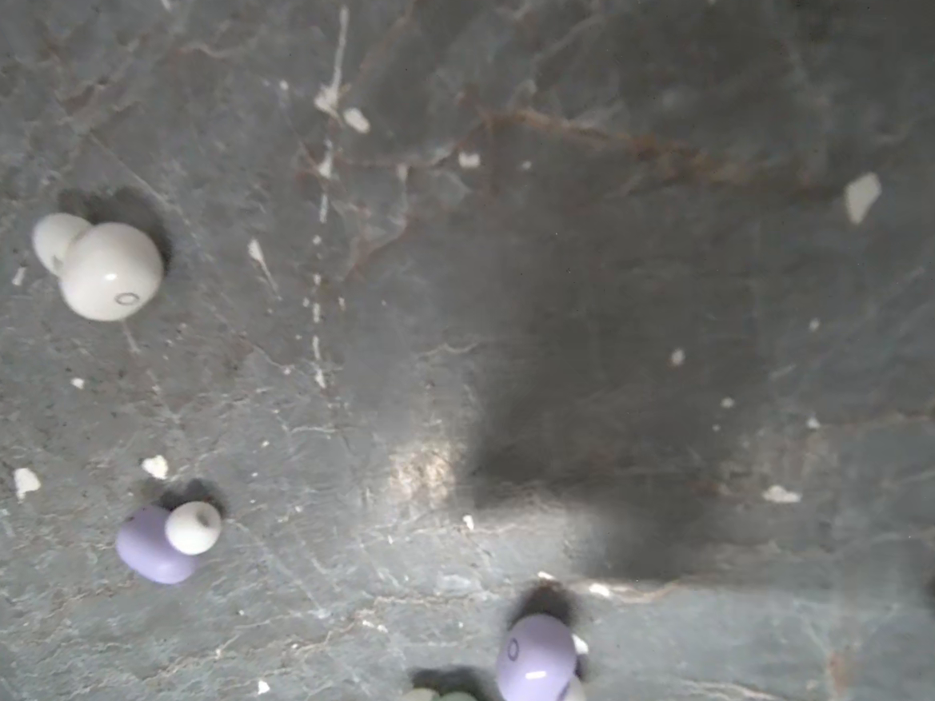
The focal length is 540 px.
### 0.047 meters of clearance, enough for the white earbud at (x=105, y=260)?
yes

